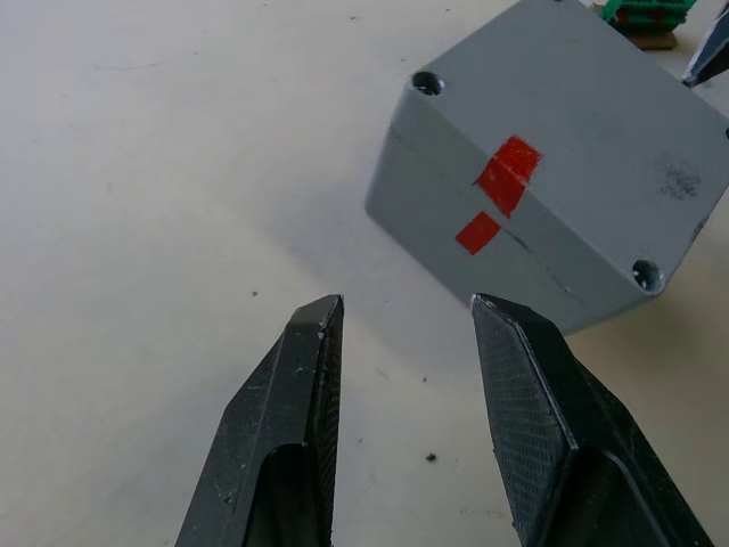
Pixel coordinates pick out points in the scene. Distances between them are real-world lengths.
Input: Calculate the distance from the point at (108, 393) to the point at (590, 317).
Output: That's roughly 5.1in.
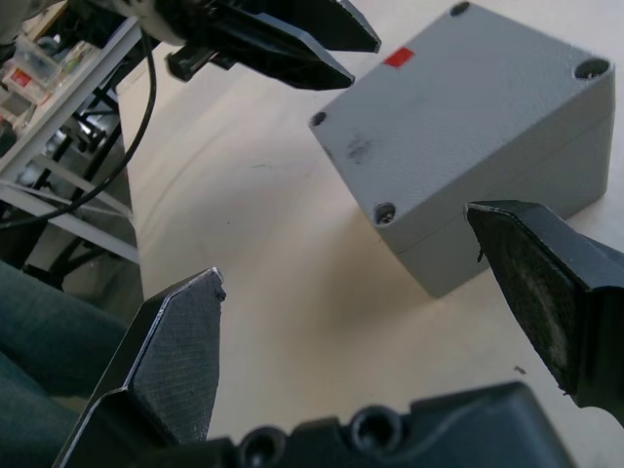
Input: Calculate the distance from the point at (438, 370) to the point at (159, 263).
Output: That's roughly 9.0in.
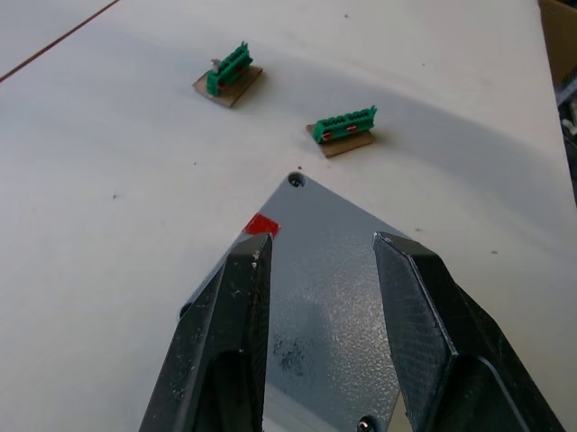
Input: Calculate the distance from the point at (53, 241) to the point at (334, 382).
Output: That's roughly 5.6in.
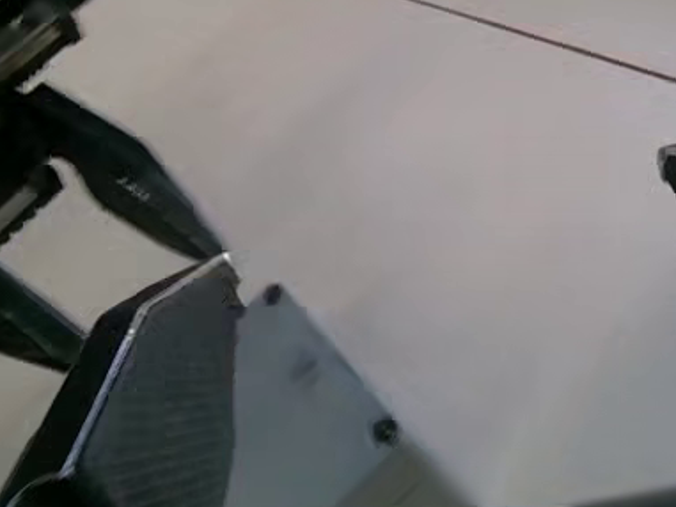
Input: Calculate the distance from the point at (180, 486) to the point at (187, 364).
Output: That's roughly 0.6in.
